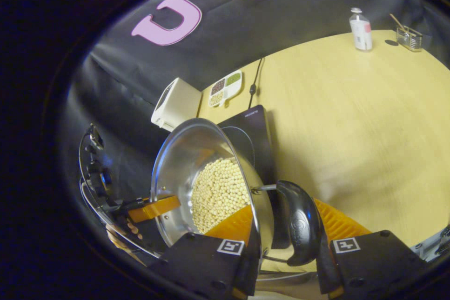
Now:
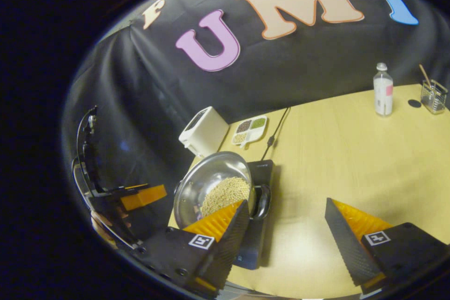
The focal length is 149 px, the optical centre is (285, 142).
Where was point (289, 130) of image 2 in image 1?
[269, 75]
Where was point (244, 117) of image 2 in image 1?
[216, 78]
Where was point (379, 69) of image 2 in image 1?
[354, 11]
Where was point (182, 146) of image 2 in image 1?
[156, 128]
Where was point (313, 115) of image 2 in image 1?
[291, 60]
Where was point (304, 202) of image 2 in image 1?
[313, 143]
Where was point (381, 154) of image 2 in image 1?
[375, 84]
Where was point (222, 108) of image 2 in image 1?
[190, 76]
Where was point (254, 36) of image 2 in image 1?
[217, 0]
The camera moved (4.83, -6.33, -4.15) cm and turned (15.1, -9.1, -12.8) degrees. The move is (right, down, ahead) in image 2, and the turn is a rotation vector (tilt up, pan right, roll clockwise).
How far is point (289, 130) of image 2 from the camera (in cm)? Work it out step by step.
Match in image 1: (269, 75)
Lens distortion: too large to triangulate
Estimated depth ~ 53.7 cm
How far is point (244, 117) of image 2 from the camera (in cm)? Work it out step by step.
Match in image 1: (216, 78)
Lens distortion: too large to triangulate
Estimated depth ~ 70.4 cm
